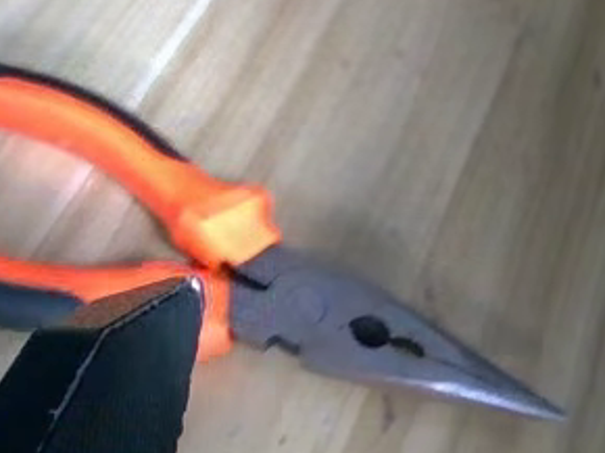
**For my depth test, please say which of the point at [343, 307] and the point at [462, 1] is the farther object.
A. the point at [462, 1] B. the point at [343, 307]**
A

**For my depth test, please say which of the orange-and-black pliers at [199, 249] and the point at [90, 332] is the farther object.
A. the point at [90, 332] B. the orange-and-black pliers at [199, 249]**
B

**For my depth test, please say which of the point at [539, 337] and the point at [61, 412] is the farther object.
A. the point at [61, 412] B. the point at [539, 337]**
B

